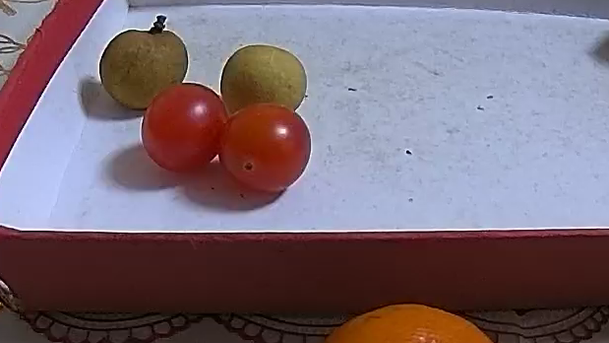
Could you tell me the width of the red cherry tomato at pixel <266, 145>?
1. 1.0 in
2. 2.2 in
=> 1.
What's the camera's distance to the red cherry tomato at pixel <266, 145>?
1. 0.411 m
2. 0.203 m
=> 2.
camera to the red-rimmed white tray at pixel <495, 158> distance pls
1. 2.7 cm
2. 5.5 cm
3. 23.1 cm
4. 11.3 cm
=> 3.
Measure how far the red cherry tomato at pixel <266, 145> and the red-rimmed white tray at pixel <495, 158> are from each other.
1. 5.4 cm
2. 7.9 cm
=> 2.
